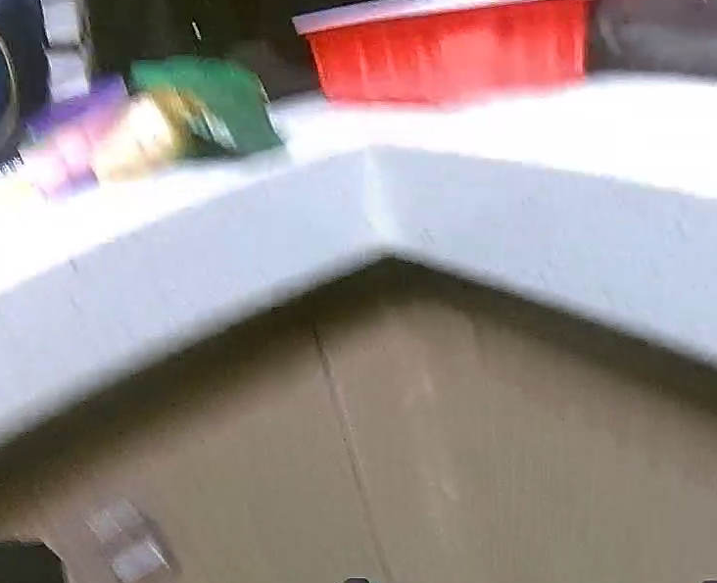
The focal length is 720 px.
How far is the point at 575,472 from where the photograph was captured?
29.1cm

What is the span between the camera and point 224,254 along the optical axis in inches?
11.35

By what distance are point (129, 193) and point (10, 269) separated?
7.7 centimetres

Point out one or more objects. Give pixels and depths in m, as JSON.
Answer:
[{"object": "red bowl", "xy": [445, 38], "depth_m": 0.336}, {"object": "counter", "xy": [621, 228], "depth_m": 0.204}]

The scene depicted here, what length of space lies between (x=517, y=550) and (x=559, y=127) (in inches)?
8.30

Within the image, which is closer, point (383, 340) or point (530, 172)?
point (530, 172)

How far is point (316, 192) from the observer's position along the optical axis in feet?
0.99

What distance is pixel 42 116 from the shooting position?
1.466 ft

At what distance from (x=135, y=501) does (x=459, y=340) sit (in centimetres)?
16.2

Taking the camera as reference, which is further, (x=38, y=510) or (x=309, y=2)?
(x=309, y=2)

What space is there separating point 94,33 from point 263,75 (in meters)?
0.20

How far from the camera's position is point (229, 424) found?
326 mm

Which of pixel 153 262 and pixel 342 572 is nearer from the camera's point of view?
pixel 153 262

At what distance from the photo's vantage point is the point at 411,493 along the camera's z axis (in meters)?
0.39

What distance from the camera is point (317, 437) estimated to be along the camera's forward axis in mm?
351

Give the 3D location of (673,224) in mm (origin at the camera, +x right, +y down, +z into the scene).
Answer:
(84, -20, 187)

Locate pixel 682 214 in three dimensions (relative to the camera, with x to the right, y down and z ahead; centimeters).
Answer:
(8.5, -2.3, 18.3)

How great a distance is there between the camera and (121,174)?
368mm
